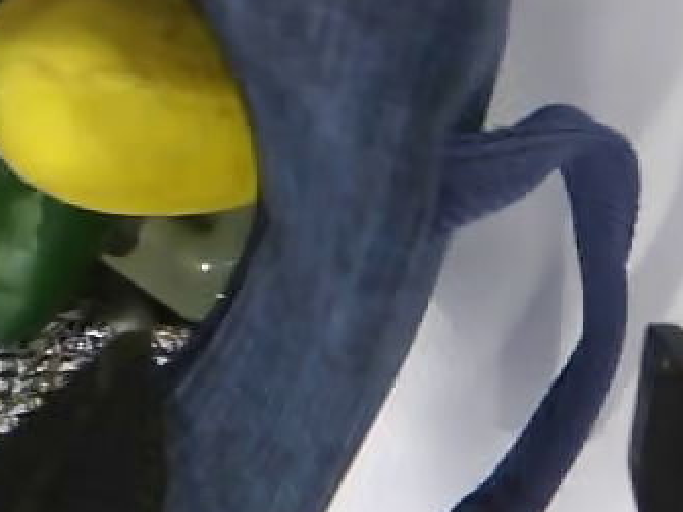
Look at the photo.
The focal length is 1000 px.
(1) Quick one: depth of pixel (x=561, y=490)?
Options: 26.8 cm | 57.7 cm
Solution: 26.8 cm
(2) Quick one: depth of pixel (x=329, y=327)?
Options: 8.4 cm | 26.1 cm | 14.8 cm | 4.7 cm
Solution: 14.8 cm
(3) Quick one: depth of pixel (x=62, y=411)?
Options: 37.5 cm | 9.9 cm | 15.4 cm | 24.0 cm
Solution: 9.9 cm
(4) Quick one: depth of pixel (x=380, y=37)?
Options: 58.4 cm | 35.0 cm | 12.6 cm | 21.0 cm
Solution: 12.6 cm
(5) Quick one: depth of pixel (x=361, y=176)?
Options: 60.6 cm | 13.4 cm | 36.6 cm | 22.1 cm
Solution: 13.4 cm
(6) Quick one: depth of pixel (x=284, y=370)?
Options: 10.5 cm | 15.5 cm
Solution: 15.5 cm
